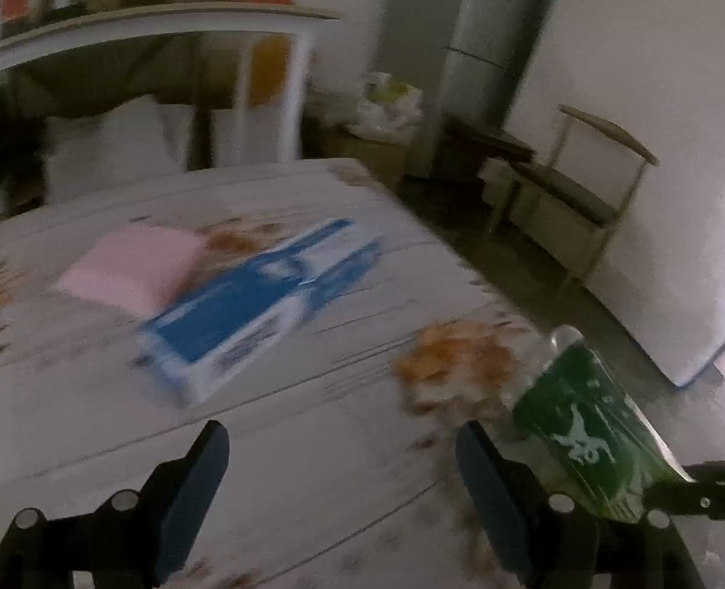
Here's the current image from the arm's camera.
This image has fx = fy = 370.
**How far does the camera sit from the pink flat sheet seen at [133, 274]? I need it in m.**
0.23

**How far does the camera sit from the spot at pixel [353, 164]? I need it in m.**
0.54

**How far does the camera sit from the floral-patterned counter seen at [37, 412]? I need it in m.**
0.15

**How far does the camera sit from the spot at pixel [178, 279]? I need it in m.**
0.25

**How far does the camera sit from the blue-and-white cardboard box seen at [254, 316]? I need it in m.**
0.21

